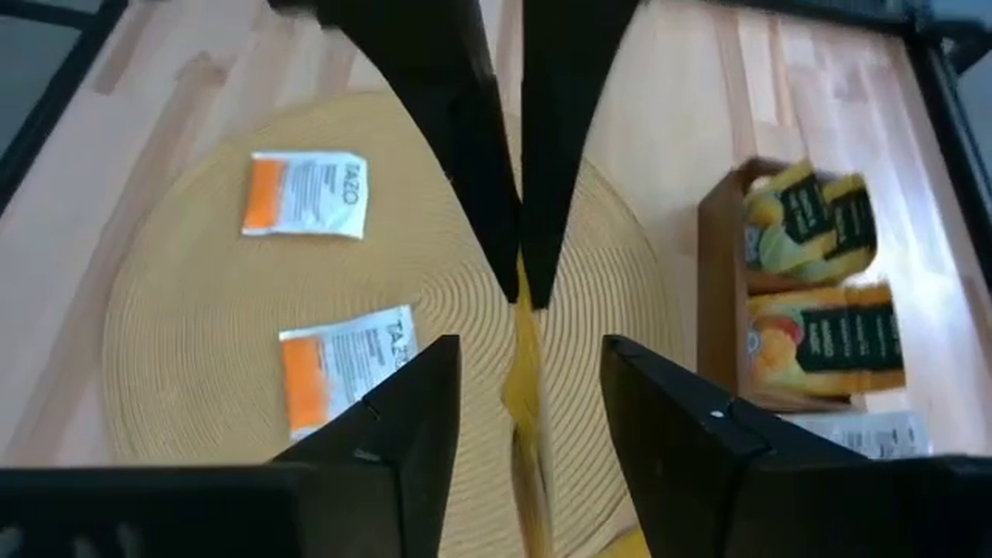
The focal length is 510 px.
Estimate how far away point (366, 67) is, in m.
0.411
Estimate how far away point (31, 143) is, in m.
0.343
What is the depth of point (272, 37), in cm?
41.2
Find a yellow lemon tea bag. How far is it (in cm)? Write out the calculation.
Pixel: (825, 351)
Opposite edges: (817, 289), (830, 395)
Span in the image = √((830 − 817)² + (395 − 289)²) = 107 px
True span ≈ 6.7 cm
Depth = focal length × true span / span in the image = 510 × 6.7 / 107 = 31.9 cm
